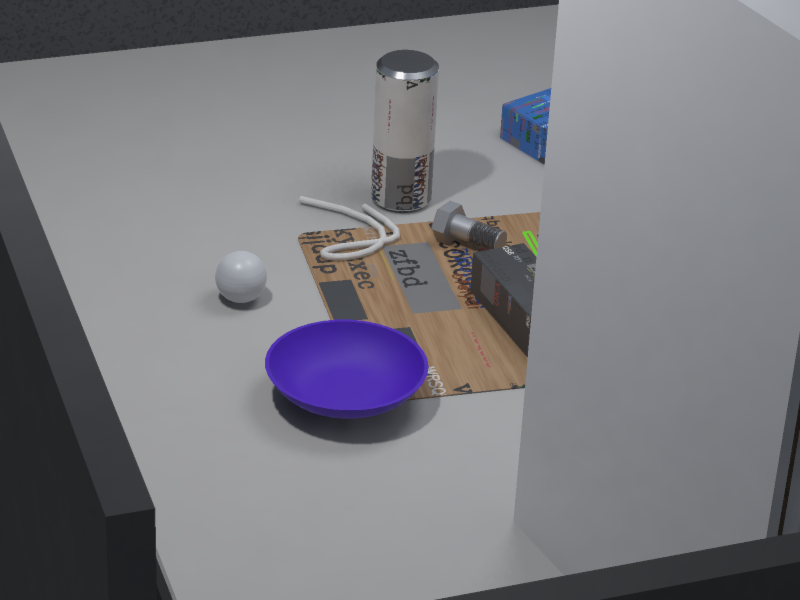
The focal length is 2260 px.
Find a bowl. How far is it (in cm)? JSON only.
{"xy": [346, 368], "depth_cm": 173.0}
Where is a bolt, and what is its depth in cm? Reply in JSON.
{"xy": [465, 228], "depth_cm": 188.5}
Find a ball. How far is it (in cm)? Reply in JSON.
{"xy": [241, 276], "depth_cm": 178.7}
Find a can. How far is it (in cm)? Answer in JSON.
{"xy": [404, 130], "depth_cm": 190.1}
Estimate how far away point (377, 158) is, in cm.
192.9
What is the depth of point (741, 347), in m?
1.285
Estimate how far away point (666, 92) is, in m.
1.293
